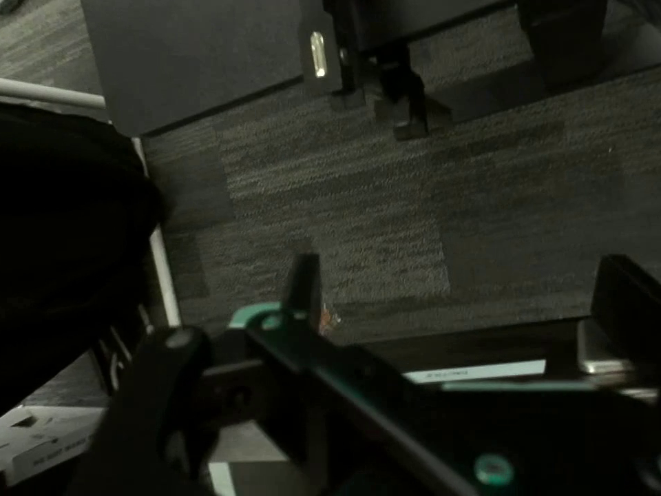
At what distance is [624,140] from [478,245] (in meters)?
0.34

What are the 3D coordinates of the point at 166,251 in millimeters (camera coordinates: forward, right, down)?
(1456, -458, 9)

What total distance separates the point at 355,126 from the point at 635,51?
1.865 feet

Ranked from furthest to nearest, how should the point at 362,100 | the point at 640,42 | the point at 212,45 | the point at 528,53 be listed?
the point at 528,53
the point at 640,42
the point at 212,45
the point at 362,100

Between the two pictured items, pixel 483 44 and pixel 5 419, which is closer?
pixel 483 44

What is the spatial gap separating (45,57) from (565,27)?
154.3 centimetres

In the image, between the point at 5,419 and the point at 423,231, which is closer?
the point at 423,231

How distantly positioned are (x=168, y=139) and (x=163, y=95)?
1133 mm

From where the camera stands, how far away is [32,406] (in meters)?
1.80

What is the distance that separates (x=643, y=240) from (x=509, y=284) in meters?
0.27

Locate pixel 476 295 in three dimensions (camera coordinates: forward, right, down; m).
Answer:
(1.088, 0.321, 0.105)

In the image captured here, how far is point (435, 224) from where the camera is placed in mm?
1104

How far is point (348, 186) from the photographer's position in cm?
118.3

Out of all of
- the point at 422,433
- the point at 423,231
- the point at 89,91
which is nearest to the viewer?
the point at 422,433

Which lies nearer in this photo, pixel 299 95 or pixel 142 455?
pixel 142 455

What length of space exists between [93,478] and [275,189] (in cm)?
121.4

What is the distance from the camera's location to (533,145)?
3.254 feet

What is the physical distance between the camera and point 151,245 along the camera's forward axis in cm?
144.8

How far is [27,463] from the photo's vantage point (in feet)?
4.47

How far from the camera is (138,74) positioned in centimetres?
34.1

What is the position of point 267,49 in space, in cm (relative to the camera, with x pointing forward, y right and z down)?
(29.6, -3.6, -11.5)

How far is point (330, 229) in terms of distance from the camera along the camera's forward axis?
121.8cm

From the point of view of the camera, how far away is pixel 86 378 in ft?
5.50
